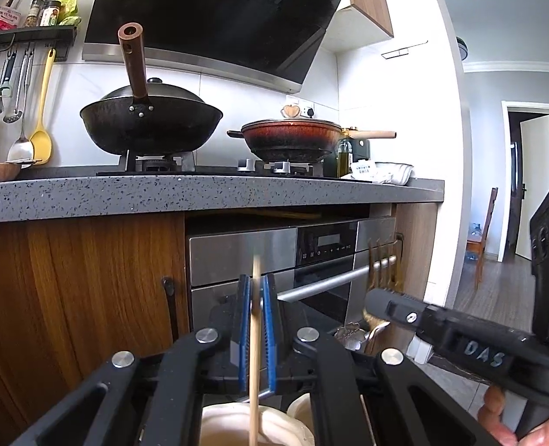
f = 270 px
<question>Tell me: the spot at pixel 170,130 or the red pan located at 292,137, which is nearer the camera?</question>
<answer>the spot at pixel 170,130</answer>
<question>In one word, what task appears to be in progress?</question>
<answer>Tidying</answer>
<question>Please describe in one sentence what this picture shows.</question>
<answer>A black gripper holds a thin, light-coloured stick above cream containers in a kitchen, with two pans on the stovetop behind it.</answer>
